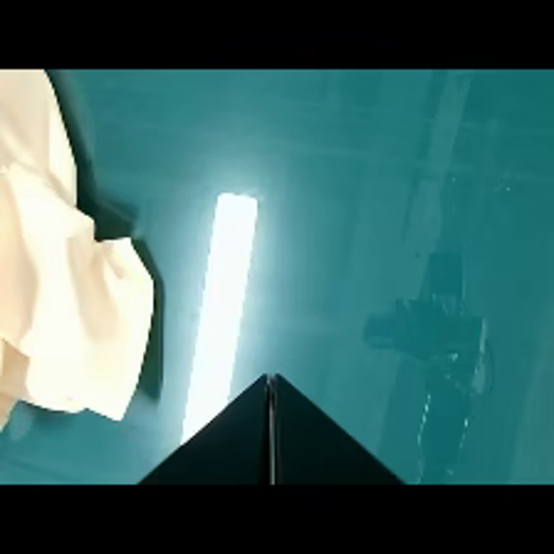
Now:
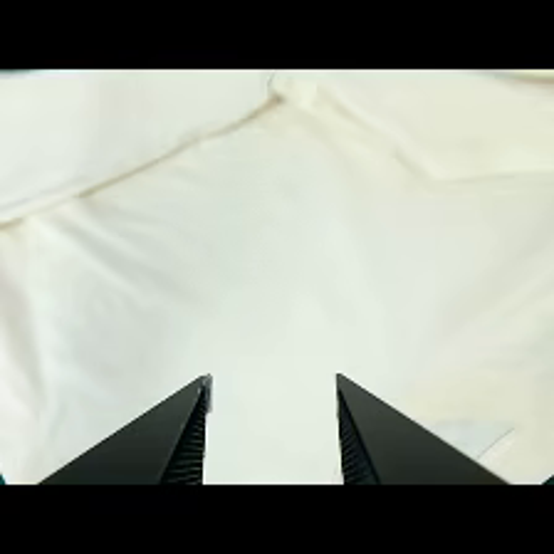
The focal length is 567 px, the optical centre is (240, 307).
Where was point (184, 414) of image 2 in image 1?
on the gripper
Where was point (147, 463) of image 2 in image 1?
on the gripper
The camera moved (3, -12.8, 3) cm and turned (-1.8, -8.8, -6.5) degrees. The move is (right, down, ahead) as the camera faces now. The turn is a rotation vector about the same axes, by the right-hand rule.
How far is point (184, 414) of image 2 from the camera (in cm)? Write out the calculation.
Same point in image 1: it moves with the camera, so can't triangulate
Depth by eye ≈ 13.7 cm
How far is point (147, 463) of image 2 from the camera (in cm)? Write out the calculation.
Same point in image 1: it moves with the camera, so can't triangulate
Depth by eye ≈ 11.1 cm
